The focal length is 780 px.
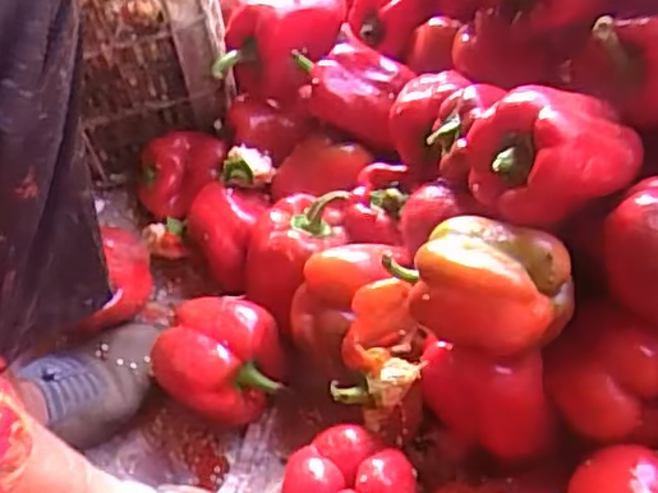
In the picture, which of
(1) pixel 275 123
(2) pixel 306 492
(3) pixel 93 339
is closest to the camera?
(2) pixel 306 492

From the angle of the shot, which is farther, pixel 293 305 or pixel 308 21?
pixel 308 21

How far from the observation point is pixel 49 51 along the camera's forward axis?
36.2 cm

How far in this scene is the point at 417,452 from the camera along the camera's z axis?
62.2cm

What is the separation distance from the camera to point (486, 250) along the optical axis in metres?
0.49

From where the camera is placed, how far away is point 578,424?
515 mm

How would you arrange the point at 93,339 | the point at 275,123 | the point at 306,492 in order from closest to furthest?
1. the point at 306,492
2. the point at 93,339
3. the point at 275,123

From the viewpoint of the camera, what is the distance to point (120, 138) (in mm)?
774

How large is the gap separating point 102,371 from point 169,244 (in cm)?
13.7

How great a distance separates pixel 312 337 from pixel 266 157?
188 mm

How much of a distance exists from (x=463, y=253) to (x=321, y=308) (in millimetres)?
150

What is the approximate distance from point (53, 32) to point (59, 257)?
175 mm

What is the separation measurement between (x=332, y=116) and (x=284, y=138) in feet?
0.21

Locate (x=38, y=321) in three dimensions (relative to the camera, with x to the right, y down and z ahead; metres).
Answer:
(-0.200, 0.052, 0.539)

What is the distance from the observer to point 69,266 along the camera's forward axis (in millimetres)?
509

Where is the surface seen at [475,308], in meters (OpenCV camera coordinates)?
(0.089, 0.037, 0.472)

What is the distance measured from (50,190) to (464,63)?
0.35 metres

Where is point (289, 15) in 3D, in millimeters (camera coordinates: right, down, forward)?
(-35, -205, 696)

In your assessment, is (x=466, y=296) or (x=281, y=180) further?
(x=281, y=180)

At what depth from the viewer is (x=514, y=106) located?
488mm

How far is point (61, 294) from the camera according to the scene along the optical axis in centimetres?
51.6

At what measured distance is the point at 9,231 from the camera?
0.42 m
